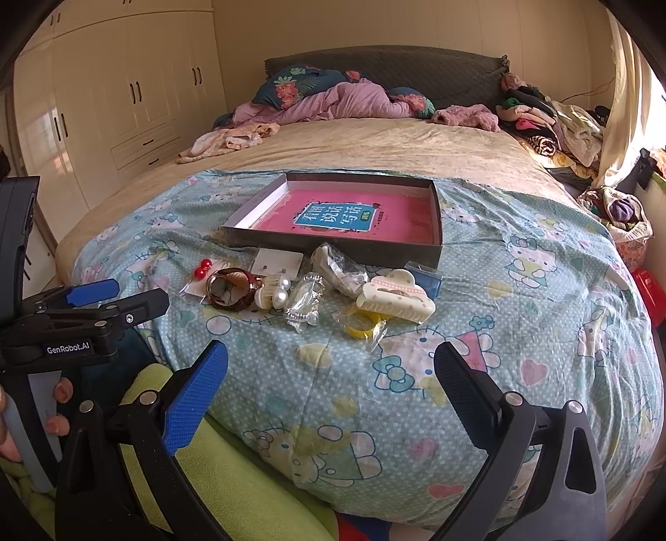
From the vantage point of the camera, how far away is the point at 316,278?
0.930ft

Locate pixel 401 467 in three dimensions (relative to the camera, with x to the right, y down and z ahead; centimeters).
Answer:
(5.8, 15.9, 15.9)

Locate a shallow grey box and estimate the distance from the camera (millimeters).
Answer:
[277, 239], 322 millimeters

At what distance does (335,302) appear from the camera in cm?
28.0

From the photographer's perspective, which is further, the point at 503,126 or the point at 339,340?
the point at 503,126

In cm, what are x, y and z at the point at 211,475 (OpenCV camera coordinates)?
(-10.4, 17.5, 15.1)

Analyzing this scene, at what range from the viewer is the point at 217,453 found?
0.580 ft

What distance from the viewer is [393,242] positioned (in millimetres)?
279

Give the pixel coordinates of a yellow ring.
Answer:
(362, 327)

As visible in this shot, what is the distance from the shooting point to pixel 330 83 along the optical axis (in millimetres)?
1316

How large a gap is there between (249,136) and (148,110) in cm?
156.4

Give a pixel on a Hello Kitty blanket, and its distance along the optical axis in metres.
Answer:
(541, 291), 0.240 metres

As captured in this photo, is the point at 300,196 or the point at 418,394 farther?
the point at 300,196

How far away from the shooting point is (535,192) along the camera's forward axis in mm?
483

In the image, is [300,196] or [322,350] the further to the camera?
[300,196]

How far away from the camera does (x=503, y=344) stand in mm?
207

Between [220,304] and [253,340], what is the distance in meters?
0.07

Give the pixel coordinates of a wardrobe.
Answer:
(104, 104)

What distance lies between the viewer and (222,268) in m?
0.33

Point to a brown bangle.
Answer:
(231, 289)

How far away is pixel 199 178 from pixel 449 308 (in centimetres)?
74.4

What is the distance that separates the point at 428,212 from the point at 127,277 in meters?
0.54
